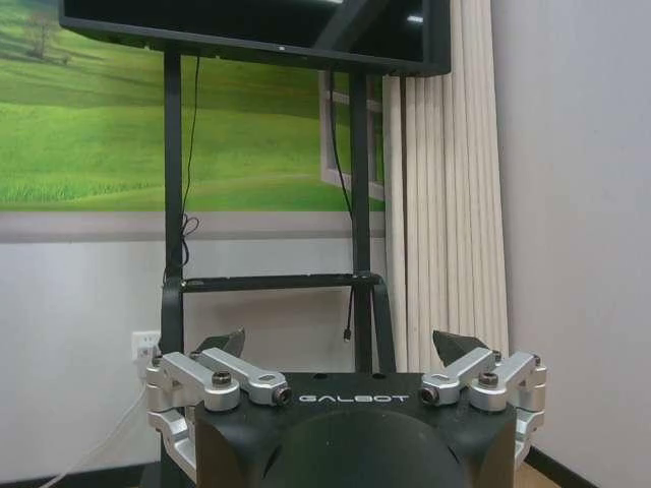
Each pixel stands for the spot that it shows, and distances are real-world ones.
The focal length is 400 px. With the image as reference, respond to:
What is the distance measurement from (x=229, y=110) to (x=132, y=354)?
75.4 centimetres

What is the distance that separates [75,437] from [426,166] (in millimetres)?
1248

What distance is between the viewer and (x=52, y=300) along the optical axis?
1060mm

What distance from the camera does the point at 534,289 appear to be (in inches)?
45.33

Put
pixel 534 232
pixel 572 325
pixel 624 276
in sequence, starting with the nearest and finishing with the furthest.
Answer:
pixel 624 276
pixel 572 325
pixel 534 232

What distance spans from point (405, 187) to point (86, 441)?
1.146 meters

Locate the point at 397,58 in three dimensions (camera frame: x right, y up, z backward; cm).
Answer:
(20.4, 50.6, -105.4)

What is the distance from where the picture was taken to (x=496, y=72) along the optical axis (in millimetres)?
1268

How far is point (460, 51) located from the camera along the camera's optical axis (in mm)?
1207

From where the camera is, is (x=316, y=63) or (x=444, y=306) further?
(x=444, y=306)

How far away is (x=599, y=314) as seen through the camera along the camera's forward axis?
96.3 cm

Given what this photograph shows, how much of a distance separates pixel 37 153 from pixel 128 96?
0.285 meters

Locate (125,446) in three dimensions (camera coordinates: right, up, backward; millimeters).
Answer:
(-547, -559, -1102)

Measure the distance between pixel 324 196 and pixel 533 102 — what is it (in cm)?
66.5

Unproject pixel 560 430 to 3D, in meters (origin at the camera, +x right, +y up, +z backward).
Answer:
(0.657, -0.501, -1.075)

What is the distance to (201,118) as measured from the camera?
45.36 inches

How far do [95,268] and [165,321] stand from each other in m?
0.358

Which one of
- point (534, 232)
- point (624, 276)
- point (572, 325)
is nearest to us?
point (624, 276)

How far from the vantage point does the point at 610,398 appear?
3.093 ft

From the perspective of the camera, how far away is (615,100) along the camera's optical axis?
911 millimetres

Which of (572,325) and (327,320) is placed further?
(327,320)

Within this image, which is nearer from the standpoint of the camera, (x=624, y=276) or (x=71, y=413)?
(x=624, y=276)

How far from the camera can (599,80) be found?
94.7 cm
